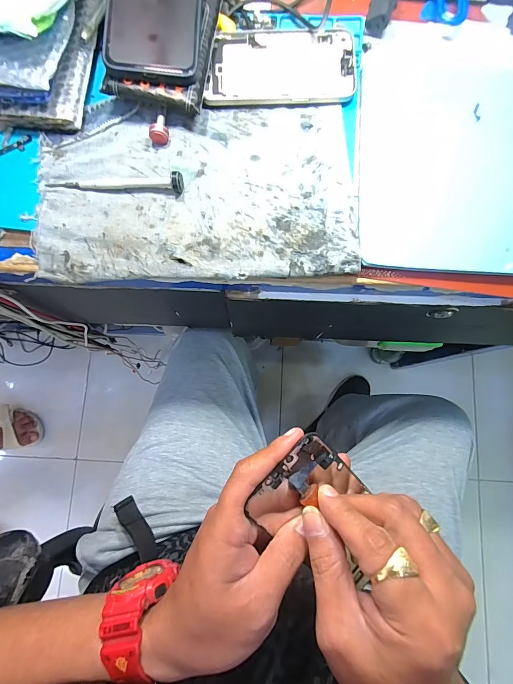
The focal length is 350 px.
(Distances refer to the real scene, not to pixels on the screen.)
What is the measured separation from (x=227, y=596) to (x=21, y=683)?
0.163 m

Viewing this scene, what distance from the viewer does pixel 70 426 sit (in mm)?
1088

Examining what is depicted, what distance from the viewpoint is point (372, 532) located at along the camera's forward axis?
0.621ft

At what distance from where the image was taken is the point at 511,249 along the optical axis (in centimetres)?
30.9

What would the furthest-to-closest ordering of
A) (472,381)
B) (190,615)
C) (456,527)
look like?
(472,381) > (456,527) > (190,615)

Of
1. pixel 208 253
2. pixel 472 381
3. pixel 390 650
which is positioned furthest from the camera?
pixel 472 381

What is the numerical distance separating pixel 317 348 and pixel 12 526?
130.5 cm

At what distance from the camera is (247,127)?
1.091 ft

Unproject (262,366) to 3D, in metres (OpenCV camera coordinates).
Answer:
(0.021, 0.080, 1.108)

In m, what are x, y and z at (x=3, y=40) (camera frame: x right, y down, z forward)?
(-0.219, -0.261, 0.300)

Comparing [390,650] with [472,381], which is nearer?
[390,650]

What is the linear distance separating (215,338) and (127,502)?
10.23 inches

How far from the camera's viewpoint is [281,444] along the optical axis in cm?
22.0

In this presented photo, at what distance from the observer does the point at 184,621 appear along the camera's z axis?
204 mm

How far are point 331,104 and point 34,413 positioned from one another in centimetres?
116.5

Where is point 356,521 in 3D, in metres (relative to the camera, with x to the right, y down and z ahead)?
(0.057, 0.102, 0.197)

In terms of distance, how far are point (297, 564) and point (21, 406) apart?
1.164 meters

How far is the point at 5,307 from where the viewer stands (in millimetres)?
382

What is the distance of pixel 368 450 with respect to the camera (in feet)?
1.809

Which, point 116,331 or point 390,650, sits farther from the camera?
point 116,331

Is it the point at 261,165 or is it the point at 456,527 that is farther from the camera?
the point at 456,527

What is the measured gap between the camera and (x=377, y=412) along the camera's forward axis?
0.627 metres

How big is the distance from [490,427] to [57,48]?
1335 mm
